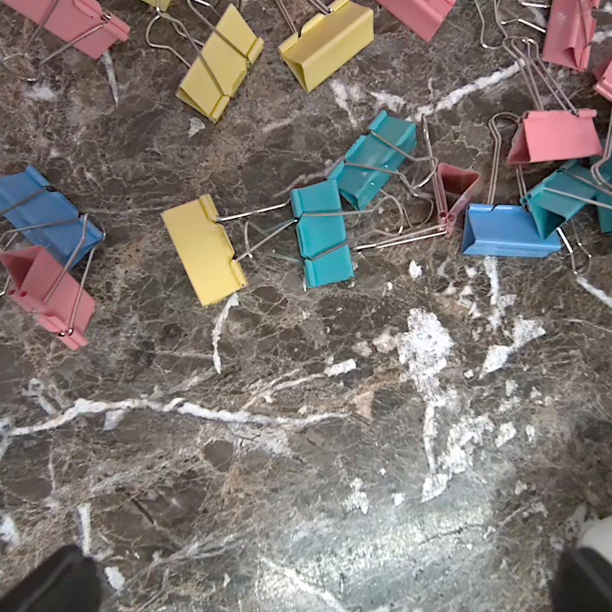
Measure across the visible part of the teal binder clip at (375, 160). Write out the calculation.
True span: about 5.4 cm
Opposite edges: (344, 199), (408, 121)
Apparent span = sqrt((408 - 344)^2 + (199 - 121)^2) = 101 px
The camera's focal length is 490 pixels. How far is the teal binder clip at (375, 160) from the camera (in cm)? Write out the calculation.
Distance = focal length * true span / apparent span = 490 * 5.4 / 101 = 26.2 cm
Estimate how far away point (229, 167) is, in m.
0.274
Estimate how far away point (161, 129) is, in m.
0.271
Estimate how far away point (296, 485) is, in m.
0.272
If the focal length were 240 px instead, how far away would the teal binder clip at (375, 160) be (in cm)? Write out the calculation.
Distance = focal length * true span / apparent span = 240 * 5.4 / 101 = 12.8 cm
